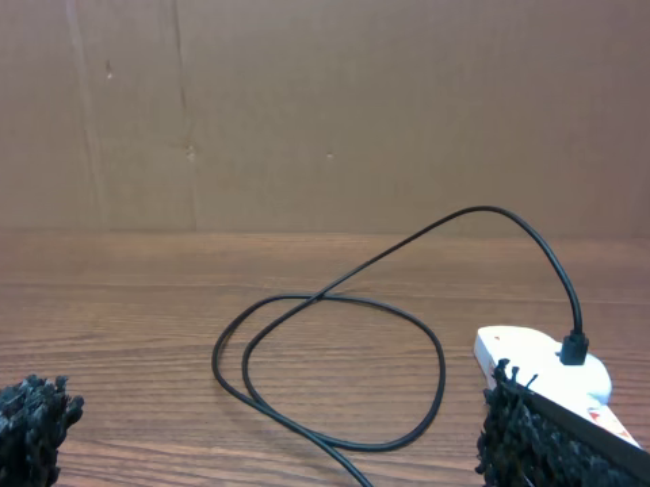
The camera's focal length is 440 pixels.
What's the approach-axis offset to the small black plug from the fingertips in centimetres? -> 16.0 centimeters
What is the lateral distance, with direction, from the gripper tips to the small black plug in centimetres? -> right by 19.3 centimeters
